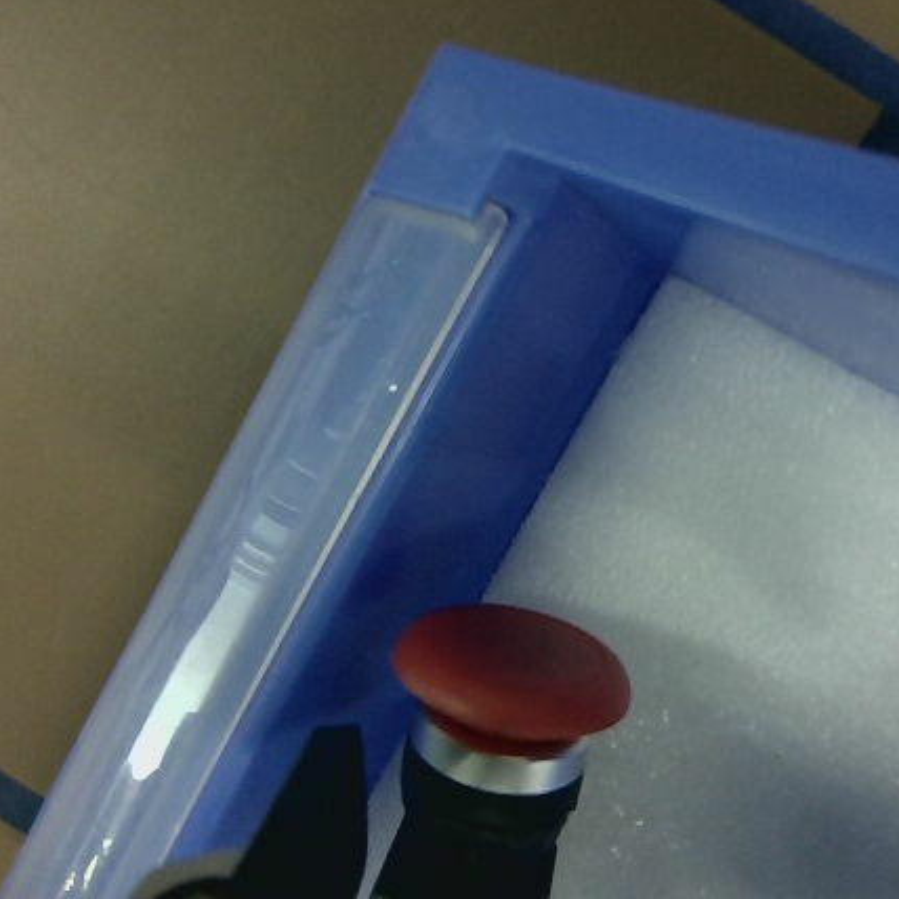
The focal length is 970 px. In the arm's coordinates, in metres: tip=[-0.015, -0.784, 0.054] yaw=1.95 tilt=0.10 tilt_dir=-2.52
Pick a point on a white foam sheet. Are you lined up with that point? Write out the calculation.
White foam sheet: pixel (824, 578)
Going straight down, the gripper lands at: (645, 701)
Offset right in the picture ≈ 0.034 m
Offset up in the picture ≈ 0.023 m
Picture right, in the arm's axes = (cos(yaw), sin(yaw)) = (cos(1.95), sin(1.95)) = (-0.370, 0.929)
Picture up, in the arm's axes = (-sin(yaw), cos(yaw)) = (-0.929, -0.370)
Move = offset right · picture right + offset up · picture up = 0.034 · (-0.370, 0.929) + 0.023 · (-0.929, -0.370) = (-0.034, 0.023) m
New position = tip + move = (-0.015, -0.784) + (-0.034, 0.023) = (-0.049, -0.761) m
Distance to move = √((-0.034)² + 0.023²) = 0.041 m
Lined up (within 0.02 m)? 0.041 ≥ 0.02, so no
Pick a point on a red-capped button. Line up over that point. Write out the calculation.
Red-capped button: pixel (511, 679)
Going straight down, the gripper lands at: (645, 701)
Offset right in the picture ≈ -0.022 m
Offset up in the picture ≈ 0.016 m
Picture right, in the arm's axes = (cos(yaw), sin(yaw)) = (cos(1.95), sin(1.95)) = (-0.370, 0.929)
Picture up, in the arm's axes = (-sin(yaw), cos(yaw)) = (-0.929, -0.370)
Move = offset right · picture right + offset up · picture up = -0.022 · (-0.370, 0.929) + 0.016 · (-0.929, -0.370) = (-0.007, -0.026) m
New position = tip + move = (-0.015, -0.784) + (-0.007, -0.026) = (-0.022, -0.810) m
Distance to move = √((-0.007)² + (-0.026)²) = 0.027 m
Already lined up (within 0.02 m)? 0.027 ≥ 0.02, so no
